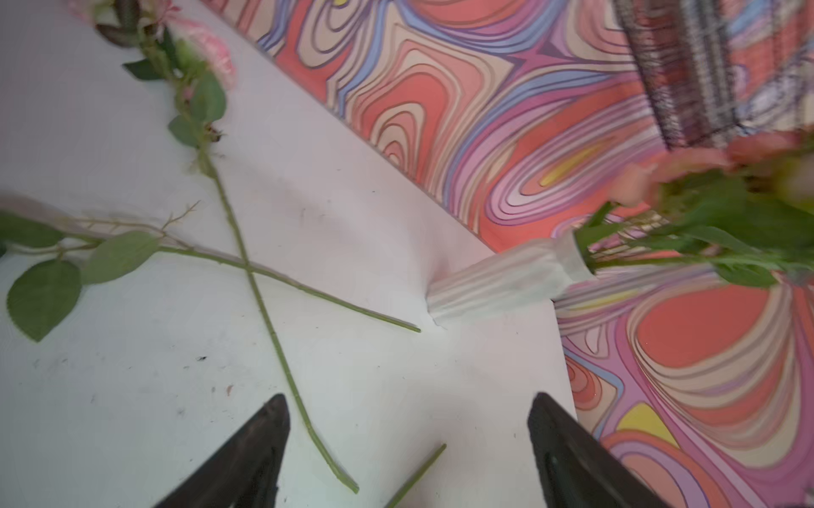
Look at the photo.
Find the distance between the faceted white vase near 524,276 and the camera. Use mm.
In camera coordinates, the faceted white vase near 524,276 has a depth of 371 mm.
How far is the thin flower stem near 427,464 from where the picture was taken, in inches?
From the lens, the thin flower stem near 427,464 is about 14.5 in away.
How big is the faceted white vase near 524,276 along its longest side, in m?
From one end to the other, the faceted white vase near 524,276 is roughly 0.232 m.
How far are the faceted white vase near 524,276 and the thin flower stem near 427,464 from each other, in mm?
The segment joining the faceted white vase near 524,276 and the thin flower stem near 427,464 has a length of 261 mm.
